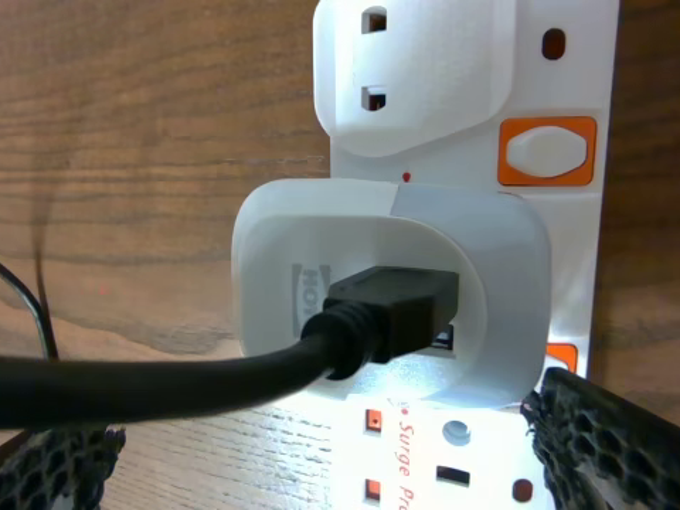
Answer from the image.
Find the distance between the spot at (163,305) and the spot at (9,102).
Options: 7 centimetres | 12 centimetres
12 centimetres
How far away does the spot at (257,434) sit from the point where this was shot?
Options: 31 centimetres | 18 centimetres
18 centimetres
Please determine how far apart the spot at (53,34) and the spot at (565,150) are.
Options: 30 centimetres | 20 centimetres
20 centimetres
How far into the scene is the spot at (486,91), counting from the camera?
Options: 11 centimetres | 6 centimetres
11 centimetres
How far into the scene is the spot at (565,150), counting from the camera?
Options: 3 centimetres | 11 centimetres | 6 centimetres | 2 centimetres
11 centimetres
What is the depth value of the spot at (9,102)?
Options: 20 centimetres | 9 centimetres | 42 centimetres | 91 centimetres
20 centimetres
